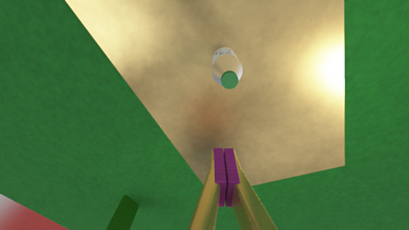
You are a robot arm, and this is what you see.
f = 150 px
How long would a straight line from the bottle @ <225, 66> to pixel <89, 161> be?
2.58 m
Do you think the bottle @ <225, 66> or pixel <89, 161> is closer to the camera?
The bottle @ <225, 66>
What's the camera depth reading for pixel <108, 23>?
0.40 m
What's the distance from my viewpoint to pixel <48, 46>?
1.33 m
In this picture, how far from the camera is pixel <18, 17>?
1.23 m
